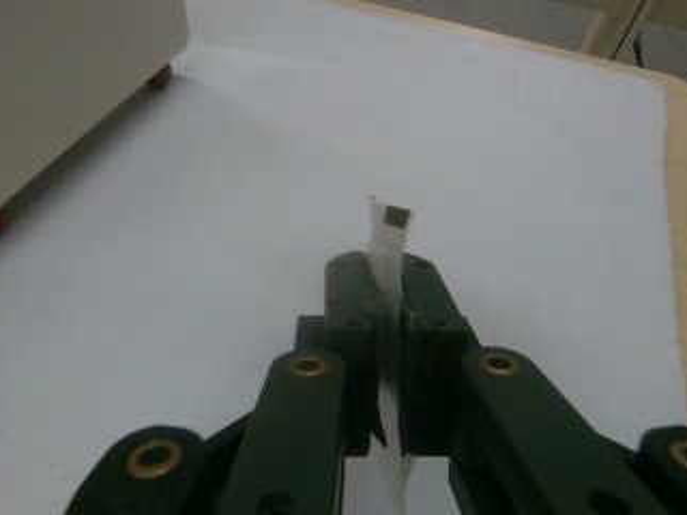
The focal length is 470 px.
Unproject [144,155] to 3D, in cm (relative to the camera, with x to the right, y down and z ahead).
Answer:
(-9.3, -4.8, 21.6)

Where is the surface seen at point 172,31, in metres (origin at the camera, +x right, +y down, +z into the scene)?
(-0.087, -0.115, 0.233)

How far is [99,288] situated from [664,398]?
7.96 inches

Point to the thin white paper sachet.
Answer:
[387,243]

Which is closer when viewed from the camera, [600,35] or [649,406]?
[649,406]

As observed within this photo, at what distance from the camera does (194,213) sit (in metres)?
0.195

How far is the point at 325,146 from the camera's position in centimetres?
23.3

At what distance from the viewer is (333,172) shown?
0.221 metres

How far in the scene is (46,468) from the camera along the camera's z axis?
12.8 centimetres

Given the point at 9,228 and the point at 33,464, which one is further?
the point at 9,228

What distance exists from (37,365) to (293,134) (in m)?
0.152

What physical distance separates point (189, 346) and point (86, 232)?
0.229 feet

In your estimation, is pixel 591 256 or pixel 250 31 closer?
pixel 591 256

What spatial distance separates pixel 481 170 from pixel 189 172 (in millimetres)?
141

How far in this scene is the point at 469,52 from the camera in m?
0.315

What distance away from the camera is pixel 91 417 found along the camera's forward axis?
0.138 metres

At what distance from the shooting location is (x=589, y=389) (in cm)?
16.1

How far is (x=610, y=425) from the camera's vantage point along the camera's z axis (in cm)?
15.3
